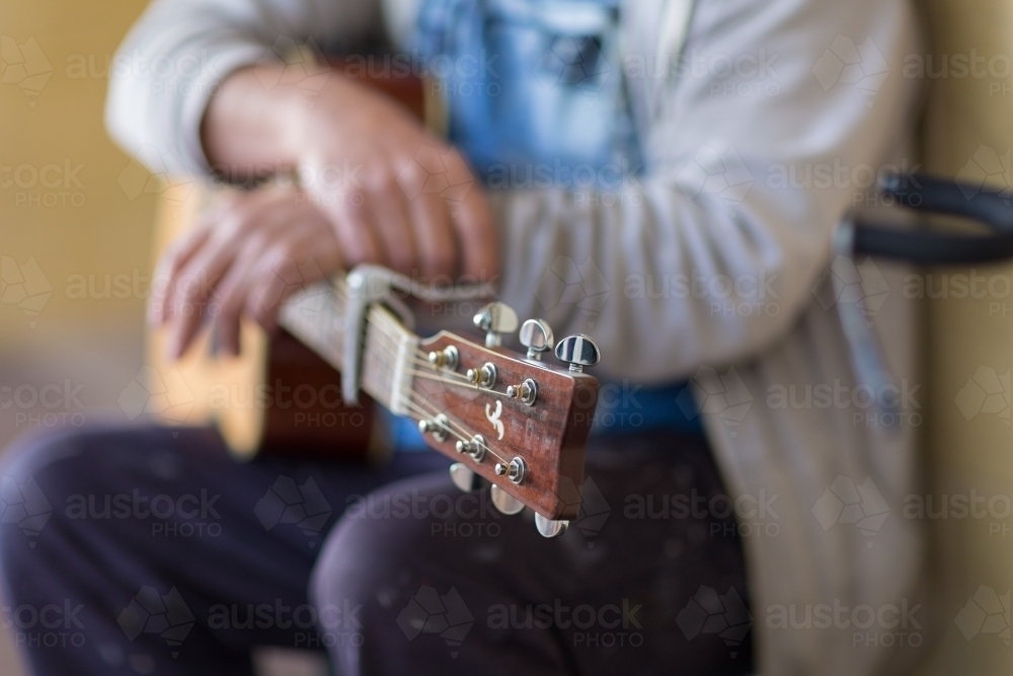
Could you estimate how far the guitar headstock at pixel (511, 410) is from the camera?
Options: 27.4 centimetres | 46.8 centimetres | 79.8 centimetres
79.8 centimetres
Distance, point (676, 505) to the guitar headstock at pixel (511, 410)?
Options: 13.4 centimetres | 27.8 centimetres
27.8 centimetres
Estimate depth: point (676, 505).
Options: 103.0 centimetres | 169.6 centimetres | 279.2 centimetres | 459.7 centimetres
103.0 centimetres
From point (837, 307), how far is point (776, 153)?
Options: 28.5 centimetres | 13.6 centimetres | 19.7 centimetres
13.6 centimetres
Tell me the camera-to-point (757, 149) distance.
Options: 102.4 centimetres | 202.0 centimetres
102.4 centimetres
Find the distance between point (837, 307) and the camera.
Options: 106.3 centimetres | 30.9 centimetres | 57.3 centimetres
106.3 centimetres
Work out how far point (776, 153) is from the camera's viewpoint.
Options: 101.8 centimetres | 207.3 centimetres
101.8 centimetres
